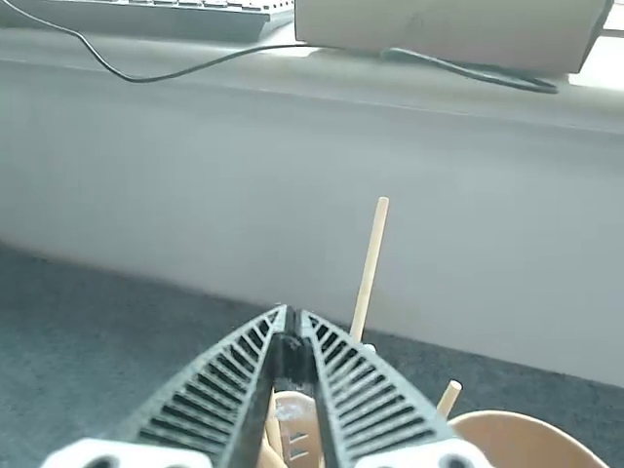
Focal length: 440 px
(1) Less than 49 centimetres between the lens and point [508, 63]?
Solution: Yes.
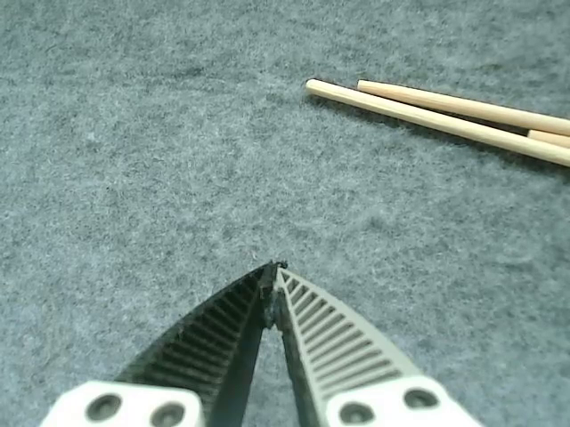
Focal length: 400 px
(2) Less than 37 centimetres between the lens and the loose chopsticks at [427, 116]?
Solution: Yes.
